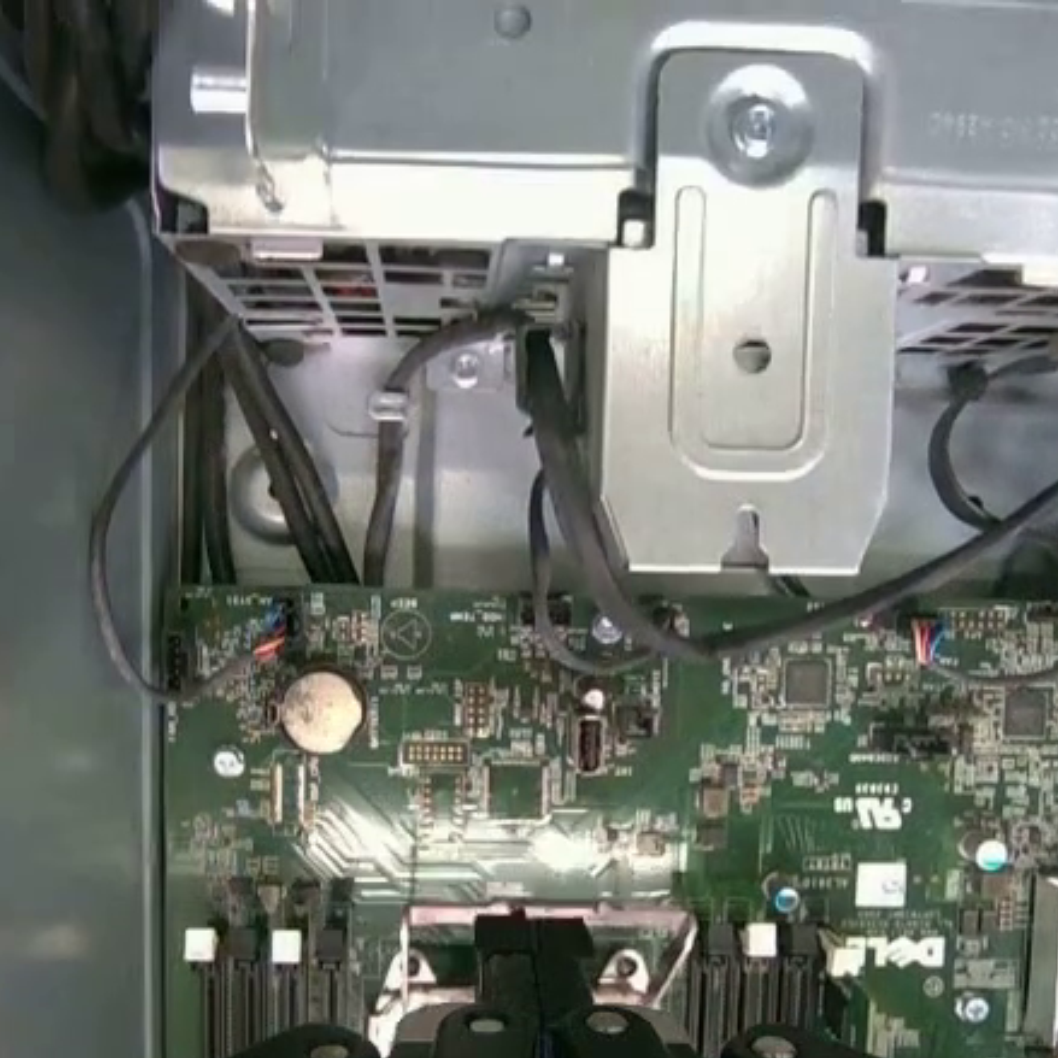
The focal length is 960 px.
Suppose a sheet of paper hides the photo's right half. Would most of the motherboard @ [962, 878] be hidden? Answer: yes
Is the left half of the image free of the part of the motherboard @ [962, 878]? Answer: yes
